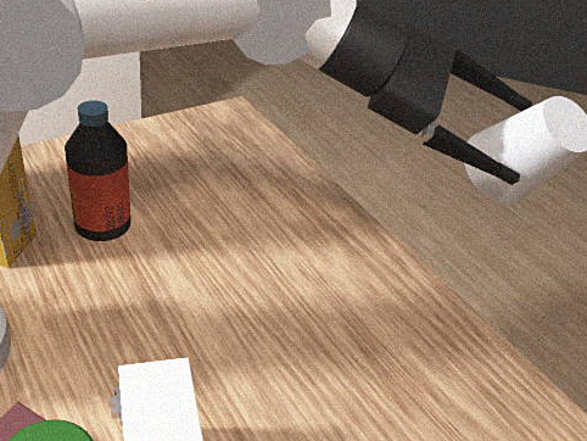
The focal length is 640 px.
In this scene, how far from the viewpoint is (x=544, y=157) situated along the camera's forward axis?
0.580 meters

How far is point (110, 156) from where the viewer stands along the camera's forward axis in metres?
0.643

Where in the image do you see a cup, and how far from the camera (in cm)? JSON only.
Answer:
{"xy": [531, 146], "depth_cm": 58.1}

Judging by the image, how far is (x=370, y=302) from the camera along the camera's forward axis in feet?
2.253

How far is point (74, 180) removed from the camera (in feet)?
2.152

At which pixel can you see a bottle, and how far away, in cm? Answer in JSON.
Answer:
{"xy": [98, 176], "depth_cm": 64.7}

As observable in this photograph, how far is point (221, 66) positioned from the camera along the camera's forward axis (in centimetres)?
283.2

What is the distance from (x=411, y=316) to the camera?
680mm
